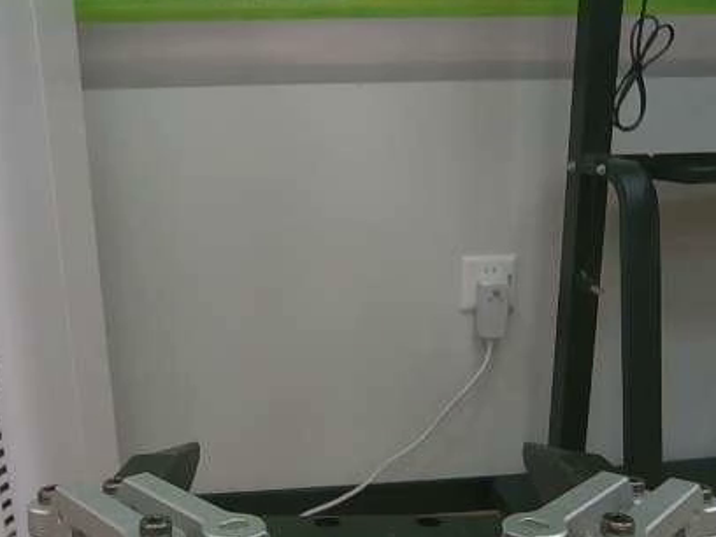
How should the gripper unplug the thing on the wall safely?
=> Grip it firmly by its body and pull straight out, without tugging on the cord.
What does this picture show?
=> A robot gripper faces a pale wall where a white adapter with a trailing cord is plugged into an outlet, beside a dark metal frame.
Let me know the depth of point column 20, row 306. Use millimeters. Roughly is fine.
=> About 487 millimeters.
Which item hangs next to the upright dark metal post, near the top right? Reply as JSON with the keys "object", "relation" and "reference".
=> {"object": "looped black cable", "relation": "next to", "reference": "dark metal post"}
Which of point column 329, row 109 or point column 60, row 28 is the shorter distance from the camera?
=> Point column 60, row 28.
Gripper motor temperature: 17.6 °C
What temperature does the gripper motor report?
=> 17.6 °C
Point column 648, row 83 — depth in millimeters? Roughly is fine.
=> About 1030 millimeters.
What's the depth to the white plug seen at column 492, row 297 in millimeters? Roughly is fine.
=> About 1040 millimeters.
